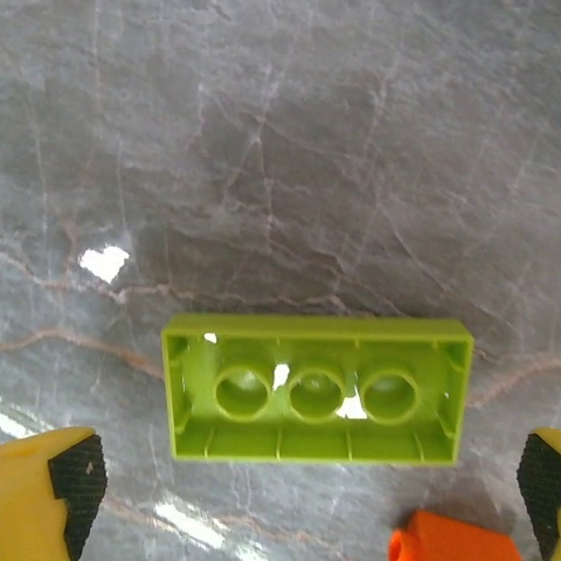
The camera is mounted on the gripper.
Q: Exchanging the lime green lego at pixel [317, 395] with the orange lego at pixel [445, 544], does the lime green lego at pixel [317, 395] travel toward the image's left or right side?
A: right
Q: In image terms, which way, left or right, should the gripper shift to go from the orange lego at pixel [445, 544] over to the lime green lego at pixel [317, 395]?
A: left
